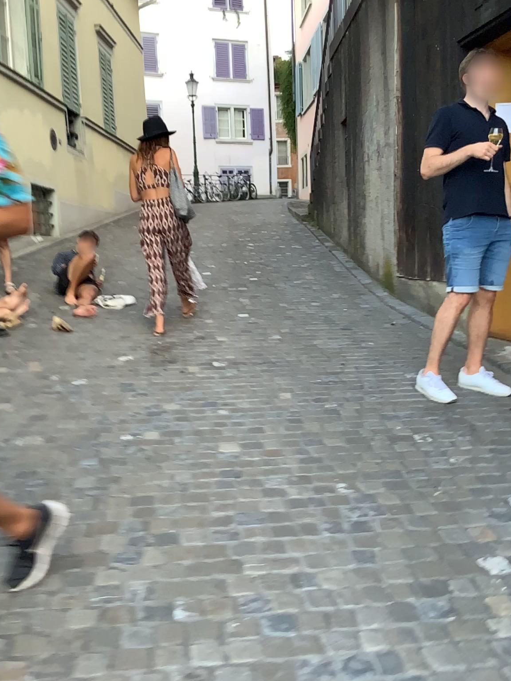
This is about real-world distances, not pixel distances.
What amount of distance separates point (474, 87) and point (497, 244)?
34.3 inches

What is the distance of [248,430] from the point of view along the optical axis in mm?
3505

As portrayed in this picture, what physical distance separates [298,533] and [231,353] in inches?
90.2

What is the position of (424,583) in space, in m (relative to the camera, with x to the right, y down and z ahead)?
(0.52, 0.75, 2.23)

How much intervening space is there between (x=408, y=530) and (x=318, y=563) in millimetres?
400

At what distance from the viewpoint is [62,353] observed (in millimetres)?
4554

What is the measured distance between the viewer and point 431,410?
149 inches

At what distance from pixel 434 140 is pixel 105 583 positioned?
9.55 ft

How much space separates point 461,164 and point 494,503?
191 centimetres

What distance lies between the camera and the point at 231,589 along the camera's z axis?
2.20m

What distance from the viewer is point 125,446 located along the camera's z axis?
10.9 feet

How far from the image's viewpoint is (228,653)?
192cm

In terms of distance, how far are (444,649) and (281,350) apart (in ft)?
9.80

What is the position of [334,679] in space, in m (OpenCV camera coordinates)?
(0.20, 0.86, 1.82)

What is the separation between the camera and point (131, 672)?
1.84m

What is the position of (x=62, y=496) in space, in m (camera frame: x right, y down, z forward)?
(-0.77, 0.62, 2.80)

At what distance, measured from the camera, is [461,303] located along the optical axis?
3.98 meters

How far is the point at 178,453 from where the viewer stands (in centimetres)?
324
